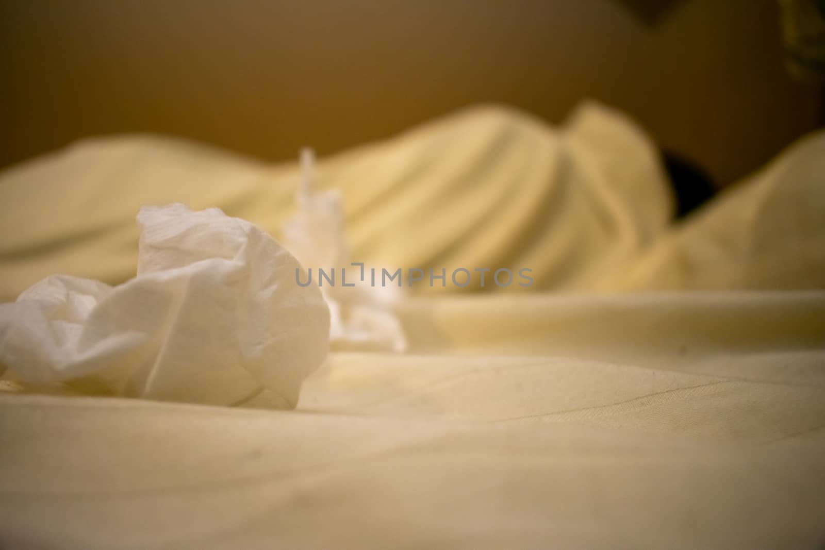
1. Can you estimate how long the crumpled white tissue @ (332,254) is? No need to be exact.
About 90 mm
